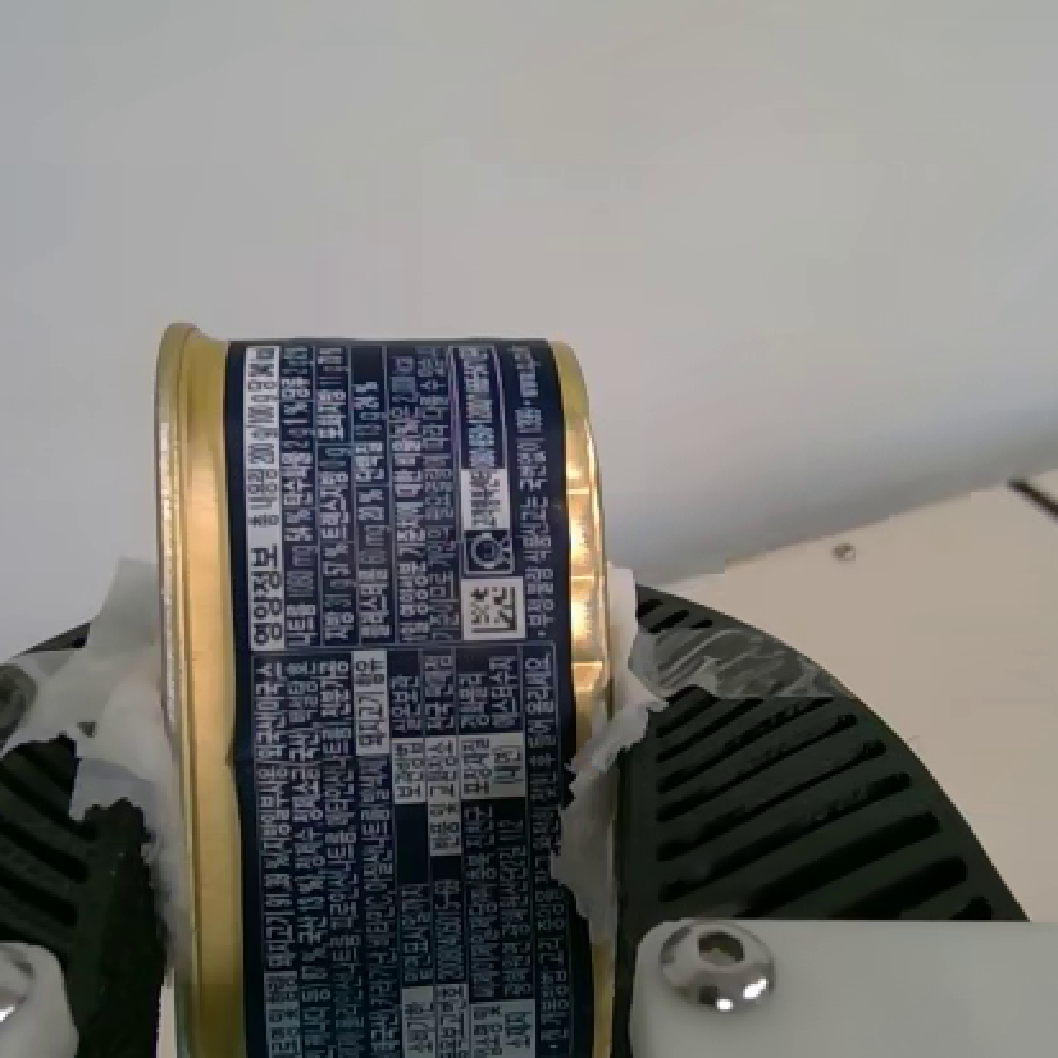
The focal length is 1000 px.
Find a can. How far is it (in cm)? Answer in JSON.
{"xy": [385, 634], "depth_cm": 10.2}
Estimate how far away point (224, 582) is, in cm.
10.0
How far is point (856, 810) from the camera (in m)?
0.09
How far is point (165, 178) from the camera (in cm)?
42.3
